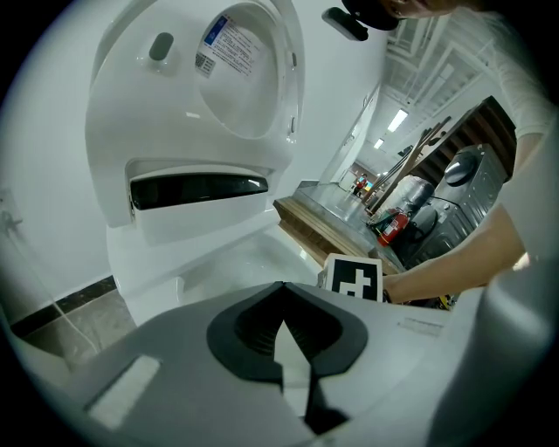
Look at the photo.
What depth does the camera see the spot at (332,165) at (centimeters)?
199.2 cm

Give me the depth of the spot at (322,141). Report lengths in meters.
1.067 m

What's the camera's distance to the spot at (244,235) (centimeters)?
28.0 cm

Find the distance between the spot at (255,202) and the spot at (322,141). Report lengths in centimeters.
110.6 cm

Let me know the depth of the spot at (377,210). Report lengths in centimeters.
208.3 cm

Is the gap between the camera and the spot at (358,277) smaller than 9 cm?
No

